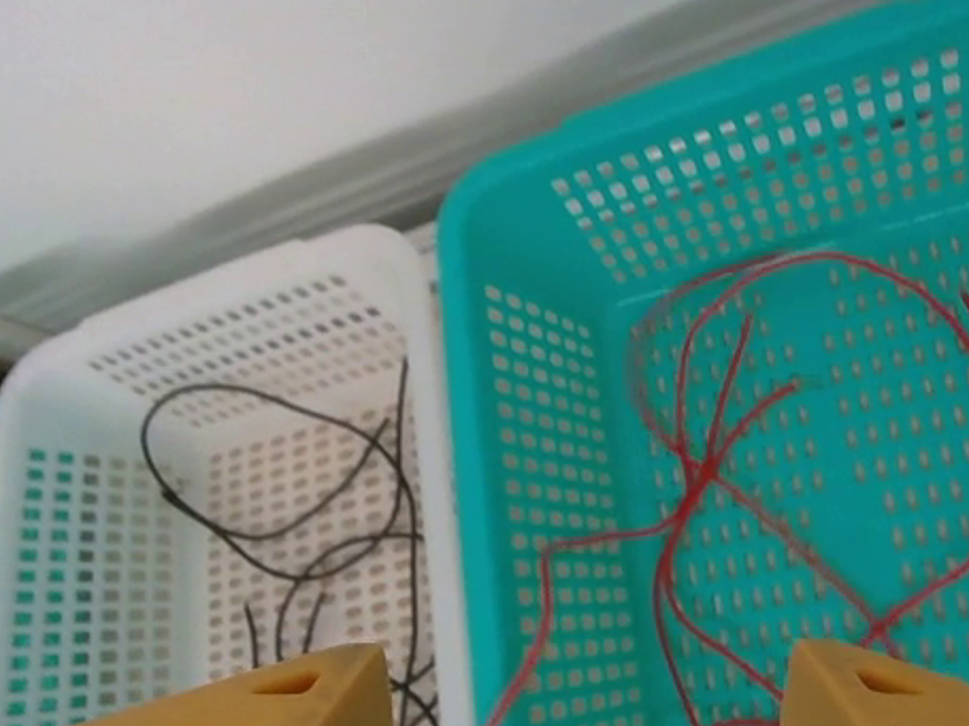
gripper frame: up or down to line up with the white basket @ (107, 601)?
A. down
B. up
A
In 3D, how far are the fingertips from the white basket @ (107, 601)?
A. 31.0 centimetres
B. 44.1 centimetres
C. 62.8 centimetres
B
